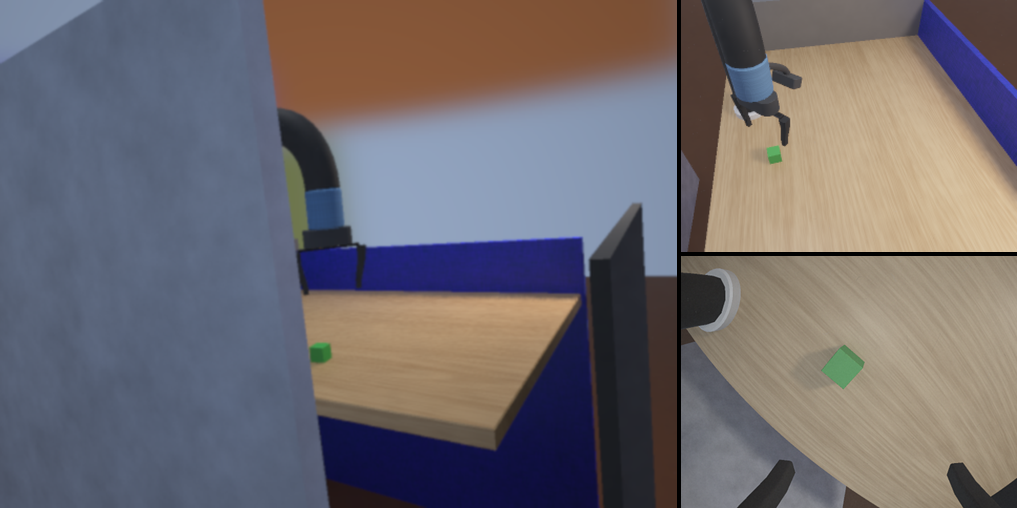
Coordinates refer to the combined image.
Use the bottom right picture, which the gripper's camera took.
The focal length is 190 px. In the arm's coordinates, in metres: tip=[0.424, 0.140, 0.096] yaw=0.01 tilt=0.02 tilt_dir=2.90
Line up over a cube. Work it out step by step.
Cube: at (843, 366)
Spot straight below the gripper: (874, 388)
Gap right in the image ≈ -0.032 m
Gap up in the image ≈ 0.035 m
Image right, in the arm's axes = (cos(yaw), sin(yaw)) = (cos(0.01), sin(0.01)) = (1.000, 0.010)
Image up, in the arm's axes = (-sin(yaw), cos(yaw)) = (-0.010, 1.000)
Move = gap right × image right + gap up × image up = -0.032 × (1.000, 0.010) + 0.035 × (-0.010, 1.000) = (-0.032, 0.035) m
Target = tip + move = (0.424, 0.140) + (-0.032, 0.035) = (0.392, 0.175) m
Length of the move = √((-0.032)² + 0.035²) = 0.047 m
Lined up before moving (within 0.02 m)? 0.047 ≥ 0.02, so no
